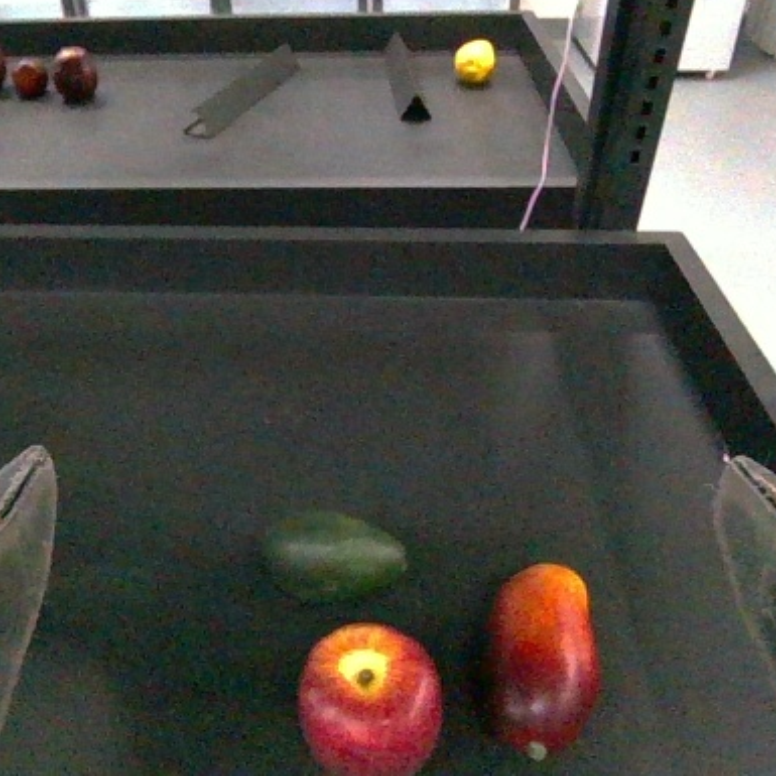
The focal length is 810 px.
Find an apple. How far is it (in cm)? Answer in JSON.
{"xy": [371, 700], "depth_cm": 42.5}
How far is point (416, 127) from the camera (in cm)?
124.1
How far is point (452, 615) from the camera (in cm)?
53.3
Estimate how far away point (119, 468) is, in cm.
65.5
